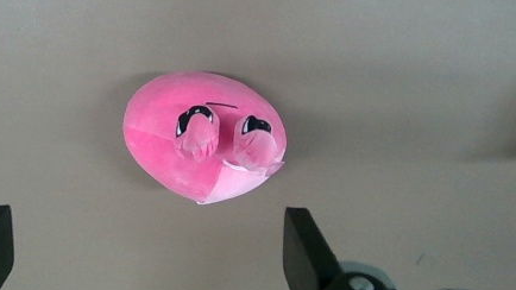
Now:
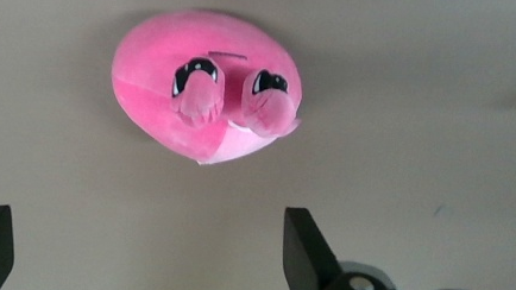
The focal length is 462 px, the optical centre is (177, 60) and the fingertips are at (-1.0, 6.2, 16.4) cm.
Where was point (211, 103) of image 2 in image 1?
[207, 139]
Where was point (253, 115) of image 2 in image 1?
[243, 152]
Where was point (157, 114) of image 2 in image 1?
[162, 156]
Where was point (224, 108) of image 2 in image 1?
[218, 147]
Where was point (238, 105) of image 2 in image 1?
[230, 145]
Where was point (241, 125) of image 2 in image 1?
[234, 163]
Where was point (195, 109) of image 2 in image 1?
[195, 144]
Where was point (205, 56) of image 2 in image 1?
[203, 104]
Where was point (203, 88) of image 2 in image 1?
[202, 127]
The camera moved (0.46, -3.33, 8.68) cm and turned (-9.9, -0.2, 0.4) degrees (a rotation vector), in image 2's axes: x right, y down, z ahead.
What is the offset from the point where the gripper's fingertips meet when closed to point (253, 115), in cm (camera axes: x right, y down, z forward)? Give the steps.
Match in image 1: (243, 152)
Lens distortion: small
With the camera's turn undone = (243, 152) rotated by (9.9, 0.2, -0.4) degrees = (244, 71)
Shift in y = 71 − 115 = -44 px
Pixels from centre = 71 − 60 = 11 px
Depth = (focal length × move down − pixels from centre × move ahead) / shift = (462 × (-3.33) − 11 × 8.68) / (-44) = (-1538.46 − 95.48) / (-44) = -1633.94 / (-44) = 37.1 cm
Right of the camera = (x − centre x) × depth / focal length = (253 − 177) × 37.1 / 462 = 6.1 cm
Down from the camera = (y − centre y) × depth / focal length = (115 − 60) × 37.1 / 462 = 4.4 cm
From the fingertips = (right, down, depth) − fingertips = (6.1, 4.4, 37.1) − (-1.0, 6.2, 16.4) = (7.1, -1.8, 20.7) cm
Would the fingertips close on that exact spot? no
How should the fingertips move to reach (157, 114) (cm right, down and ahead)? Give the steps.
Match in image 1: (162, 156)
Lens distortion: small
With the camera's turn undone = (162, 156) rotated by (9.9, 0.2, -0.4) degrees = (164, 75)
Shift in y = 75 − 114 = -39 px
Pixels from centre = 75 − 60 = 15 px
Depth = (focal length × move down − pixels from centre × move ahead) / shift = (462 × (-3.33) − 15 × 8.68) / (-39) = (-1538.46 − 130.2) / (-39) = -1668.66 / (-39) = 42.8 cm
Right of the camera = (x − centre x) × depth / focal length = (157 − 177) × 42.8 / 462 = -1.9 cm
Down from the camera = (y − centre y) × depth / focal length = (114 − 60) × 42.8 / 462 = 5.0 cm
From the fingertips = (right, down, depth) − fingertips = (-1.9, 5.0, 42.8) − (-1.0, 6.2, 16.4) = (-0.9, -1.2, 26.4) cm
Would the fingertips close on that exact spot? no
